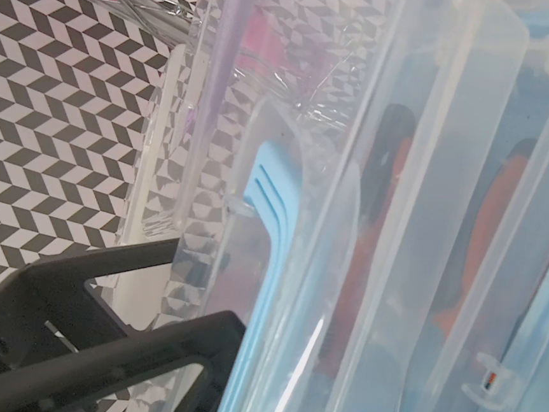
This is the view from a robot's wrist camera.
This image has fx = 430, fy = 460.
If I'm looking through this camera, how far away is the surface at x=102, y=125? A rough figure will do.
29 inches

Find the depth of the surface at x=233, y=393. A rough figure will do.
5 inches

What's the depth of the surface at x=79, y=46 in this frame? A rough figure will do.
29 inches

